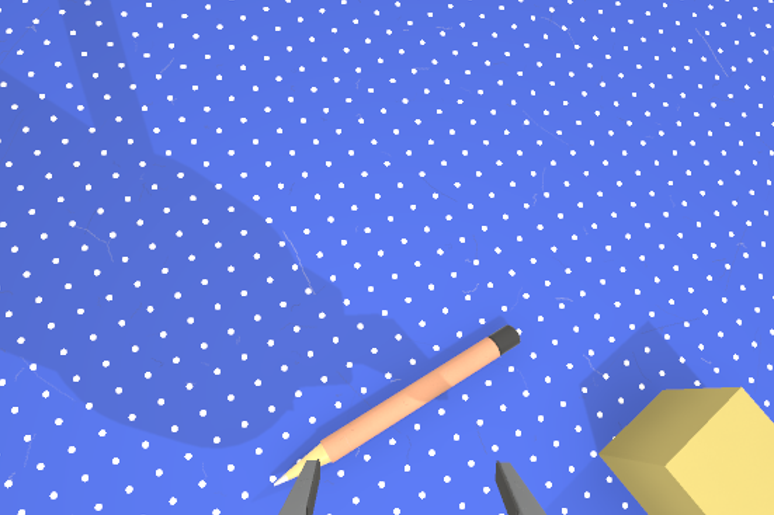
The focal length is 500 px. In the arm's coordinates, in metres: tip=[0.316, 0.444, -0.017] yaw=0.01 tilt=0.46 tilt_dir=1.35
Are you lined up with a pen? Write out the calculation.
Pen: at (409, 399)
Spot straight below the gripper: (392, 457)
Error right in the picture ≈ 0.006 m
Error up in the picture ≈ 0.024 m
Picture right, in the arm's axes = (cos(yaw), sin(yaw)) = (cos(0.01), sin(0.01)) = (1.000, 0.010)
Picture up, in the arm's axes = (-sin(yaw), cos(yaw)) = (-0.010, 1.000)
Move = error right × picture right + error up × picture up = 0.006 × (1.000, 0.010) + 0.024 × (-0.010, 1.000) = (0.006, 0.024) m
Goal = tip + move = (0.316, 0.444) + (0.006, 0.024) = (0.322, 0.468) m
Distance to move = √(0.006² + 0.024²) = 0.025 m
Lined up (within 0.02 m)? 0.025 ≥ 0.02, so no
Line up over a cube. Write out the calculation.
Cube: at (712, 472)
Spot straight below the gripper: (392, 457)
Error right in the picture ≈ 0.109 m
Error up in the picture ≈ 0.000 m
Picture right, in the arm's axes = (cos(yaw), sin(yaw)) = (cos(0.01), sin(0.01)) = (1.000, 0.010)
Picture up, in the arm's axes = (-sin(yaw), cos(yaw)) = (-0.010, 1.000)
Move = error right × picture right + error up × picture up = 0.109 × (1.000, 0.010) + 0.000 × (-0.010, 1.000) = (0.109, 0.001) m
Goal = tip + move = (0.316, 0.444) + (0.109, 0.001) = (0.425, 0.445) m
Distance to move = √(0.109² + 0.001²) = 0.109 m
Already lined up (within 0.02 m)? 0.109 ≥ 0.02, so no
